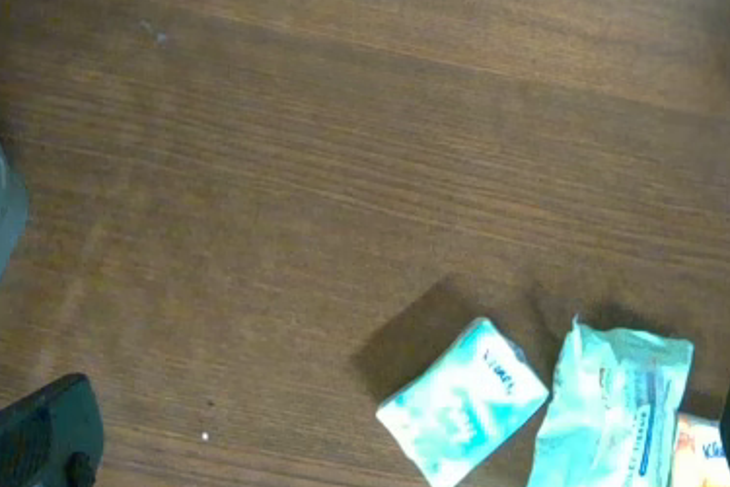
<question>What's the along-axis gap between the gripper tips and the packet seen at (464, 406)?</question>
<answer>approx. 0.164m</answer>
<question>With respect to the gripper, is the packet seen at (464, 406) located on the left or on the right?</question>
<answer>right</answer>
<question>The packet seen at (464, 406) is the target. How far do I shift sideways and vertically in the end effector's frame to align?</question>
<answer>0.025m to the right, 0.168m down</answer>
